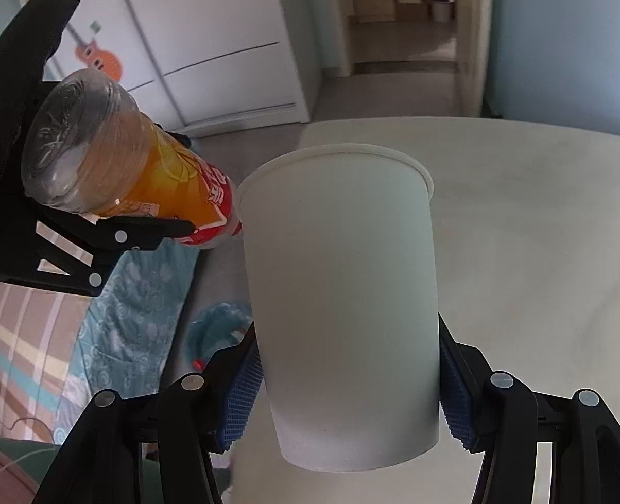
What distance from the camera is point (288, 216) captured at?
0.085m

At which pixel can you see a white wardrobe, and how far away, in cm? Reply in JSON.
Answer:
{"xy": [187, 10], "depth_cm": 117.2}

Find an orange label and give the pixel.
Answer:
(136, 175)

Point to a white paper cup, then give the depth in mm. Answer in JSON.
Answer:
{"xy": [342, 293], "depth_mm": 79}

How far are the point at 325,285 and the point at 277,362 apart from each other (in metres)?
0.028

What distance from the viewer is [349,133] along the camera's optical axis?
384 mm

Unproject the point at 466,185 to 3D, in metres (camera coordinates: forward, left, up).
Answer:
(0.301, -0.166, 0.071)

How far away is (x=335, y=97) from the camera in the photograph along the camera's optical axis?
1708mm

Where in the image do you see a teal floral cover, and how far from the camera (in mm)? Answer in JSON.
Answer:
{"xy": [136, 313], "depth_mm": 852}

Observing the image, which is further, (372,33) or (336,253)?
(372,33)

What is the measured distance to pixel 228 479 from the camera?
0.202 metres

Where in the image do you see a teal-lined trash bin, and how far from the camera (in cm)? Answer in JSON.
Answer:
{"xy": [217, 324], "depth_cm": 88.9}

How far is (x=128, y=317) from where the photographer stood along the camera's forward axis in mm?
824

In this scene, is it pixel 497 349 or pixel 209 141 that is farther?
pixel 209 141

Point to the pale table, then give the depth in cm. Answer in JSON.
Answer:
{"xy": [573, 267], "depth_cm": 22.3}

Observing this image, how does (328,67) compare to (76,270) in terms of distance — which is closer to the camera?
(76,270)

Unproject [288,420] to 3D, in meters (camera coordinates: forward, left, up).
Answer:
(0.084, 0.007, -0.050)

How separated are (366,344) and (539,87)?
1157 mm

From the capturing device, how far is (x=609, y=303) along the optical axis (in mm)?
192

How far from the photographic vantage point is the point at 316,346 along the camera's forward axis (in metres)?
0.079

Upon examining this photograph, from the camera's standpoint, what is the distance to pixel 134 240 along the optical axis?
0.178m

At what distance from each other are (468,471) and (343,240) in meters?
0.212

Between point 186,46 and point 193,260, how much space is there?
1173 millimetres
